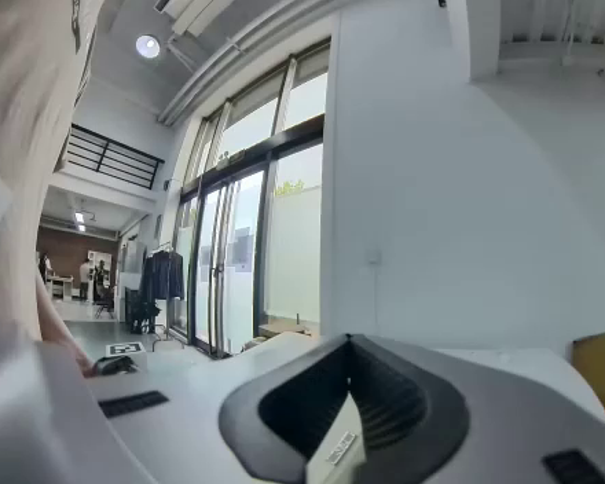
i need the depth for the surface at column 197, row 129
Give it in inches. 161 in.
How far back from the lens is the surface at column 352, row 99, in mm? 1410 mm.
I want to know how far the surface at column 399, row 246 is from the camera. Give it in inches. 42 in.
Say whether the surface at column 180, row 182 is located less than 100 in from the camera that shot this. No.
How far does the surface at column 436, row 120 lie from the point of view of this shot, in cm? 99 cm.
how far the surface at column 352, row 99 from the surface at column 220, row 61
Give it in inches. 131 in.
